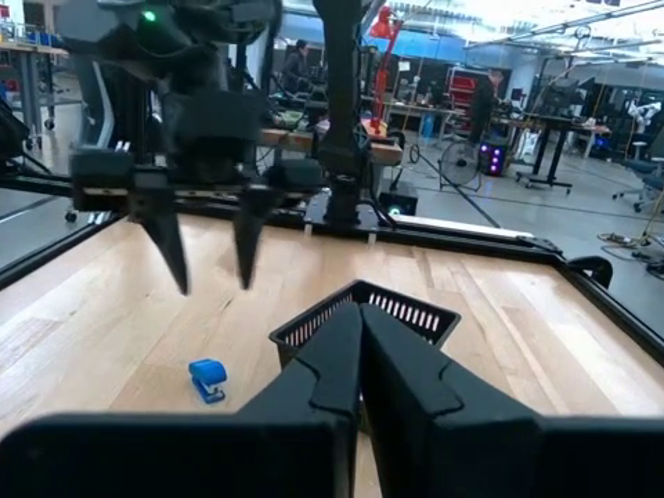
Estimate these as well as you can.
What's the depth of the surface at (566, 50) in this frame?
The surface at (566, 50) sits about 440 centimetres away.
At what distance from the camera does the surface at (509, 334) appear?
52 centimetres.
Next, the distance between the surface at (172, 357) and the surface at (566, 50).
Roughly 511 centimetres in a straight line.
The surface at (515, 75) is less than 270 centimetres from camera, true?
No.
